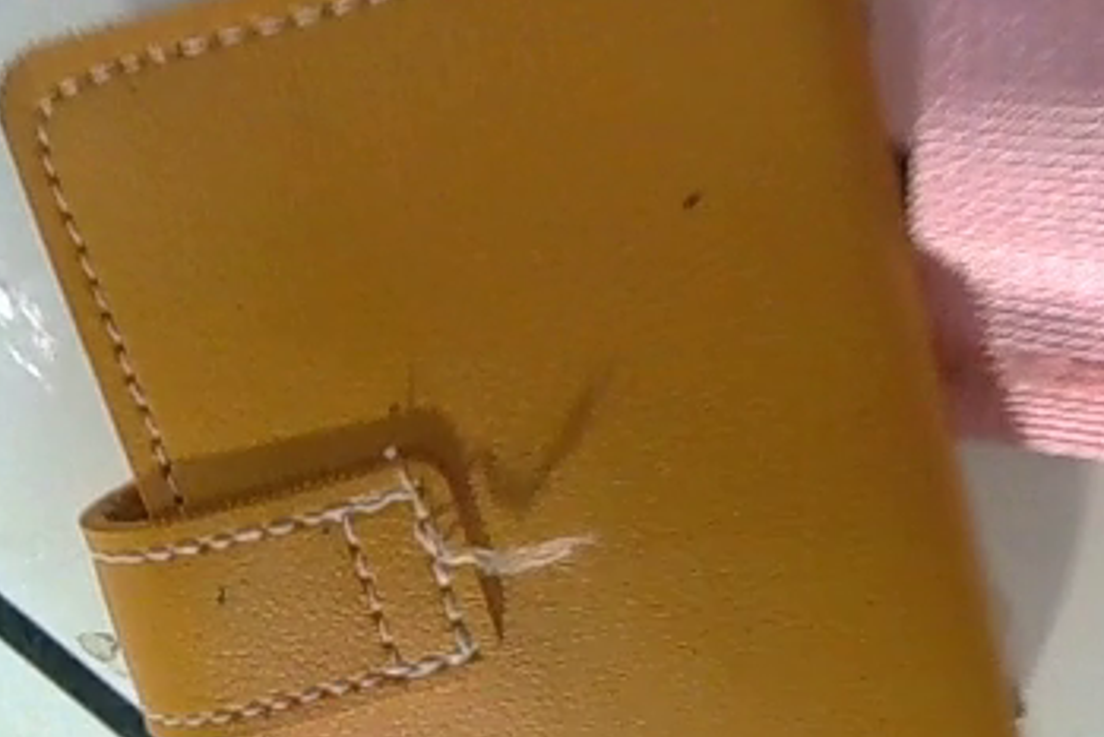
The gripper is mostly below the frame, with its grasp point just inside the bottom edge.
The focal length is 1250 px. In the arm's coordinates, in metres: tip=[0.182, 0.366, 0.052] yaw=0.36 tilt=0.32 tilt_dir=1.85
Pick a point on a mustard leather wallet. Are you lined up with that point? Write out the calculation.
Mustard leather wallet: at (533, 441)
Spot straight below the gripper: (549, 602)
Offset right in the image ≈ -0.001 m
Offset up in the image ≈ 0.015 m
Image right, in the arm's axes = (cos(yaw), sin(yaw)) = (cos(0.36), sin(0.36)) = (0.936, 0.352)
Image up, in the arm's axes = (-sin(yaw), cos(yaw)) = (-0.352, 0.936)
Move = offset right · image right + offset up · image up = -0.001 · (0.936, 0.352) + 0.015 · (-0.352, 0.936) = (-0.006, 0.014) m
Target = tip + move = (0.182, 0.366) + (-0.006, 0.014) = (0.176, 0.380) m
Length of the move = √((-0.006)² + 0.014²) = 0.015 m
Lined up (within 0.02 m)? 0.015 < 0.02, so yes
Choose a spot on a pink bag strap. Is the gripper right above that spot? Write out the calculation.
Pink bag strap: at (1102, 30)
Spot straight below the gripper: (549, 602)
Offset right in the image ≈ 0.057 m
Offset up in the image ≈ 0.051 m
Image right, in the arm's axes = (cos(yaw), sin(yaw)) = (cos(0.36), sin(0.36)) = (0.936, 0.352)
Image up, in the arm's axes = (-sin(yaw), cos(yaw)) = (-0.352, 0.936)
Move = offset right · image right + offset up · image up = 0.057 · (0.936, 0.352) + 0.051 · (-0.352, 0.936) = (0.035, 0.068) m
Target = tip + move = (0.182, 0.366) + (0.035, 0.068) = (0.217, 0.434) m
Length of the move = √(0.035² + 0.068²) = 0.076 m
Lined up (within 0.02 m)? 0.076 ≥ 0.02, so no
